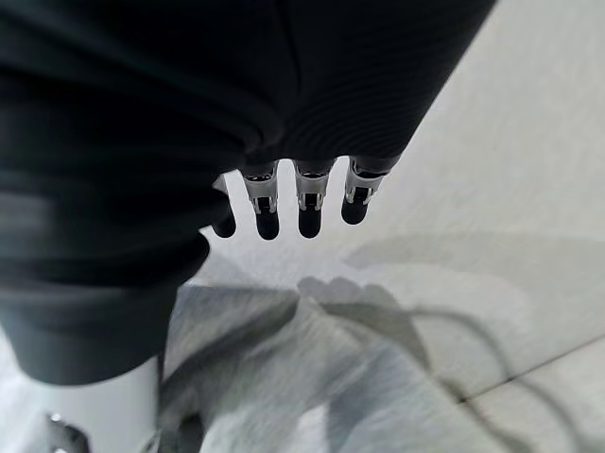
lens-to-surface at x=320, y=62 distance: 0.06 m.
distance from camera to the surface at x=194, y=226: 0.07 m.
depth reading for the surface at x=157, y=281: 0.06 m.
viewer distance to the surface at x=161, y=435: 0.14 m.
